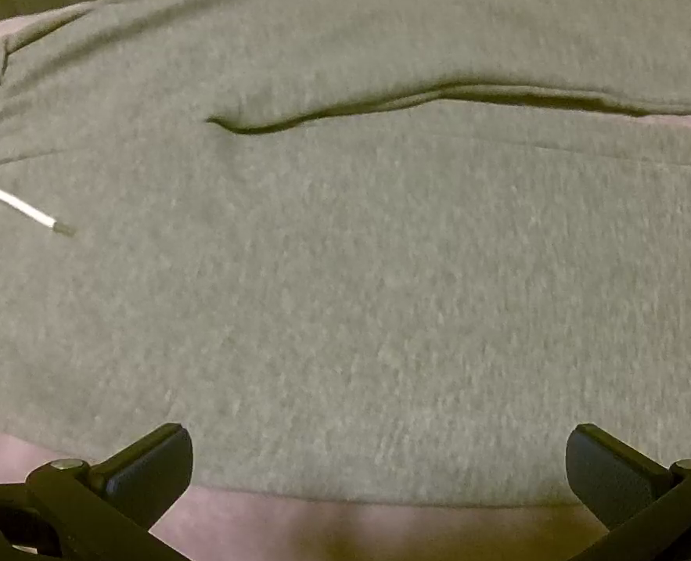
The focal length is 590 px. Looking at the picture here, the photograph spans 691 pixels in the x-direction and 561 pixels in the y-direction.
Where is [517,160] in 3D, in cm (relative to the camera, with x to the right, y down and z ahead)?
(11.6, -8.3, 38.0)

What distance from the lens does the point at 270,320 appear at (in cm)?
33.4

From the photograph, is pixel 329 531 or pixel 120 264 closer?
pixel 329 531

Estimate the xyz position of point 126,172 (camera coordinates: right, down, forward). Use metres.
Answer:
(-0.158, -0.078, 0.396)

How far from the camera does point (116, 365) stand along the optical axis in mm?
324

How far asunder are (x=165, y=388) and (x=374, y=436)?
0.120 metres

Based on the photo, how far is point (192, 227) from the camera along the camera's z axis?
368 millimetres

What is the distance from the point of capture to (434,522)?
0.268m

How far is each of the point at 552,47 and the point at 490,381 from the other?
0.317 meters

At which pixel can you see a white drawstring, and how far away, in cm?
[0, 196], 39.4 cm

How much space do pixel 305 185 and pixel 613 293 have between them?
20.8 centimetres

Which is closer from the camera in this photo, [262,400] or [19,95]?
[262,400]

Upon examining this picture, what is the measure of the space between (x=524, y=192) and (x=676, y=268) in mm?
112

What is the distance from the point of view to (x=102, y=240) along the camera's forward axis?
36.9 cm

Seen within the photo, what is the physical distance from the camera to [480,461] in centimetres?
28.2

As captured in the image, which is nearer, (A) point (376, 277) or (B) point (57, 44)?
(A) point (376, 277)

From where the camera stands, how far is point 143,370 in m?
0.322

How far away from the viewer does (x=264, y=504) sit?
27.9 centimetres
